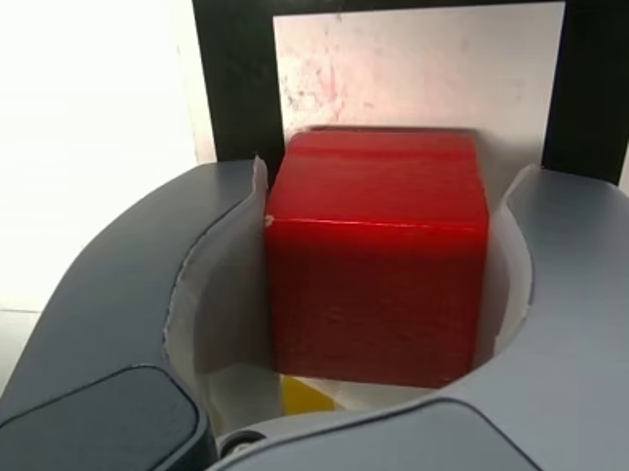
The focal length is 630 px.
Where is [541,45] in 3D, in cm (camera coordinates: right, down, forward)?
(4.9, -4.1, 13.6)

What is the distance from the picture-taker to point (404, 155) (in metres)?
0.13

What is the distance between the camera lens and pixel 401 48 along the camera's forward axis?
0.14m

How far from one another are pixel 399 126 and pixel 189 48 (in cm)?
5.3

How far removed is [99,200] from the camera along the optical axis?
172 mm

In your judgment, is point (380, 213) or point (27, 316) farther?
point (27, 316)

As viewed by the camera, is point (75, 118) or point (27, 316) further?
point (27, 316)

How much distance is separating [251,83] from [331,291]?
0.06 m

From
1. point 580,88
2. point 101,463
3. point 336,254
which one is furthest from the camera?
point 580,88

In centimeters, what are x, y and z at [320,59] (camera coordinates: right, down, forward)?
(0.1, -4.0, 14.3)

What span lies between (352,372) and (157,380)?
6.0cm

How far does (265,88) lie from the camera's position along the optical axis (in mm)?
148

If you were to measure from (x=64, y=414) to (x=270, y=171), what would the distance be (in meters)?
0.10

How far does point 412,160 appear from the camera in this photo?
132 millimetres

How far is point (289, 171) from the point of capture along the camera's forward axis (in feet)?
0.42

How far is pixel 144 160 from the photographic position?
16.3 centimetres

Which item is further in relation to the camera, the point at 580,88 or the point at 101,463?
the point at 580,88

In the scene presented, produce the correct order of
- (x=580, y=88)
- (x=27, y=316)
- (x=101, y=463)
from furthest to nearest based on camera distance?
1. (x=27, y=316)
2. (x=580, y=88)
3. (x=101, y=463)

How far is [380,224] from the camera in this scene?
0.365ft

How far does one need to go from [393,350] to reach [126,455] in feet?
0.22

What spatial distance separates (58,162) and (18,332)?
7.5 cm

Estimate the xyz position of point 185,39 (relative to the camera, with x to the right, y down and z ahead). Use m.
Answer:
(-0.030, -0.046, 0.143)

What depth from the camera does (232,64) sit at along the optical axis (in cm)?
14.6
